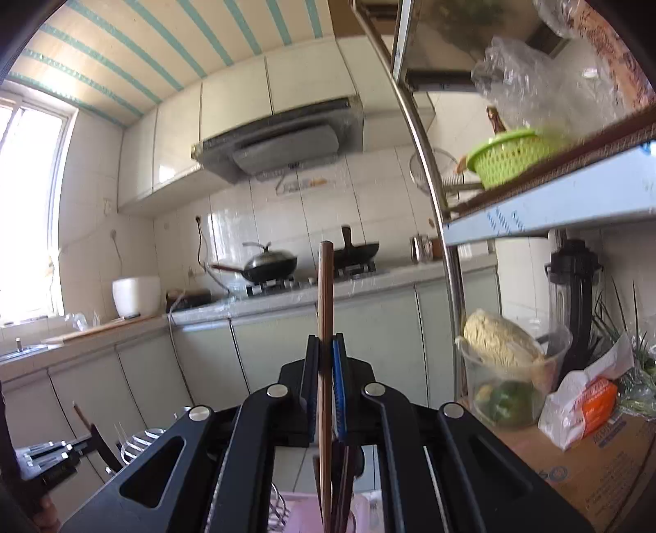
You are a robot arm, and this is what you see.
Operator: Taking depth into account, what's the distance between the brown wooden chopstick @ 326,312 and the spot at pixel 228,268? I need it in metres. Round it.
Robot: 1.09 metres
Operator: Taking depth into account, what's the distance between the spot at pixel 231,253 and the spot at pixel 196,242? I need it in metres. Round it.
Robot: 0.31 metres
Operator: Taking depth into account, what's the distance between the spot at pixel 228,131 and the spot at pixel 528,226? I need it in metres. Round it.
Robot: 1.26 metres
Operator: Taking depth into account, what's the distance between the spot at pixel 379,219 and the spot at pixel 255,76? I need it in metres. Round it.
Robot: 1.18 metres
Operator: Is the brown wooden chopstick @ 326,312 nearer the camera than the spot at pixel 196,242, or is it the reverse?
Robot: the brown wooden chopstick @ 326,312
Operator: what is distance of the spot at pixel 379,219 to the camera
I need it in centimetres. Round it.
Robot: 146 centimetres
